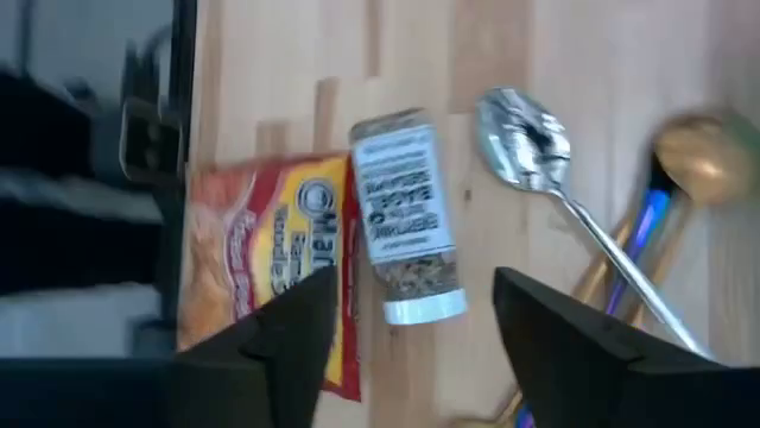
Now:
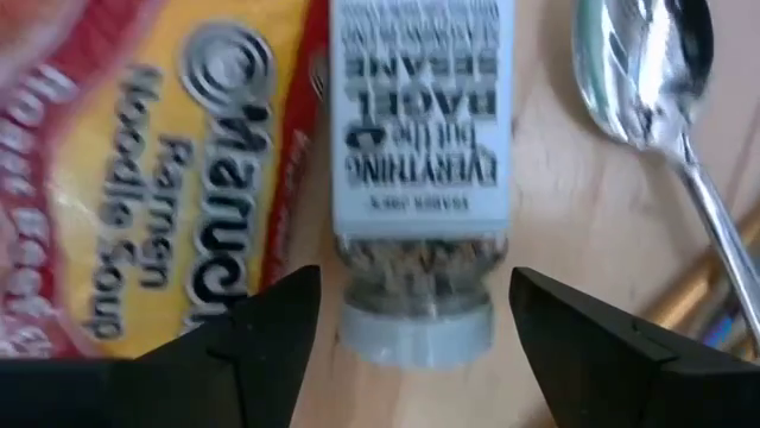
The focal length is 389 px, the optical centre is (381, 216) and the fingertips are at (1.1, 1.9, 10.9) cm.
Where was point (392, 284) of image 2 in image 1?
[402, 283]
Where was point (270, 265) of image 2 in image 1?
[346, 288]
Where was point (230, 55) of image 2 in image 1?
[316, 192]
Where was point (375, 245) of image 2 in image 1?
[391, 268]
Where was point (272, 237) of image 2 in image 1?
[345, 273]
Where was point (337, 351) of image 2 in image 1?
[394, 341]
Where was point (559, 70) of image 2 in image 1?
[485, 159]
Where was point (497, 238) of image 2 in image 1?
[444, 255]
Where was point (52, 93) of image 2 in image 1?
[248, 223]
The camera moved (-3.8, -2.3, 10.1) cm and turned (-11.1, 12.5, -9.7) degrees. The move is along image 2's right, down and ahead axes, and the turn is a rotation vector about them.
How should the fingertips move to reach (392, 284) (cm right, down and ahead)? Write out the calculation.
Same point in image 1: (402, 283)
Lens distortion: small
With the camera's turn undone = (402, 283) rotated by (11.1, -12.5, 9.7) degrees = (312, 203)
Disparity in y = 203 - 284 = -81 px
Pixels from centre = 203 - 216 = -13 px
Depth = (focal length * move down - pixels from centre * move ahead) / disparity = (389 * (-2.3) - (-13) * 10.1) / (-81) = (-894.7 - (-131.3)) / (-81) = -763.4 / (-81) = 9.4 cm
Right of the camera = (x - centre x) * depth / focal length = (392 - 381) * 9.4 / 389 = 0.3 cm
Down from the camera = (y - centre y) * depth / focal length = (284 - 216) * 9.4 / 389 = 1.6 cm
From the fingertips = (right, down, depth) - fingertips = (0.3, 1.6, 9.4) - (1.1, 1.9, 10.9) = (-0.8, -0.3, -1.5) cm
Between the fingers? yes
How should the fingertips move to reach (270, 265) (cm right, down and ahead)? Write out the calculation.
Same point in image 1: (346, 288)
Lens distortion: small
With the camera's turn undone = (346, 288) rotated by (11.1, -12.5, 9.7) degrees = (253, 199)
Disparity in y = 199 - 265 = -66 px
Pixels from centre = 199 - 216 = -17 px
Depth = (focal length * move down - pixels from centre * move ahead) / disparity = (389 * (-2.3) - (-17) * 10.1) / (-66) = (-894.7 - (-171.7)) / (-66) = -723 / (-66) = 11.0 cm
Right of the camera = (x - centre x) * depth / focal length = (270 - 381) * 11.0 / 389 = -3.1 cm
Down from the camera = (y - centre y) * depth / focal length = (265 - 216) * 11.0 / 389 = 1.4 cm
From the fingertips = (right, down, depth) - fingertips = (-3.1, 1.4, 11.0) - (1.1, 1.9, 10.9) = (-4.2, -0.5, 0.1) cm
Between the fingers? maybe
